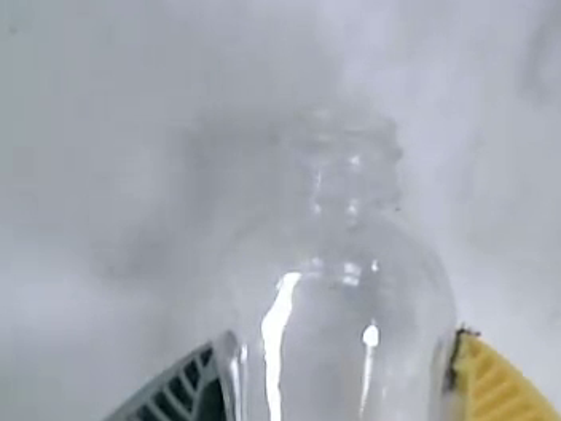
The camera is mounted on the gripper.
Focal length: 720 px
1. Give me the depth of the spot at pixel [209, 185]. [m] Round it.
approx. 0.12 m
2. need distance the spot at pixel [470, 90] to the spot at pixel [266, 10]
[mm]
approx. 35 mm
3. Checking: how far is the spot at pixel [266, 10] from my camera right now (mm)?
approx. 112 mm
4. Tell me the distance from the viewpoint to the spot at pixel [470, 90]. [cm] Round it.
approx. 12 cm
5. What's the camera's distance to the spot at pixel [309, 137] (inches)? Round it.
approx. 5 in
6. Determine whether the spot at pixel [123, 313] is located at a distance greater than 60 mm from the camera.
yes
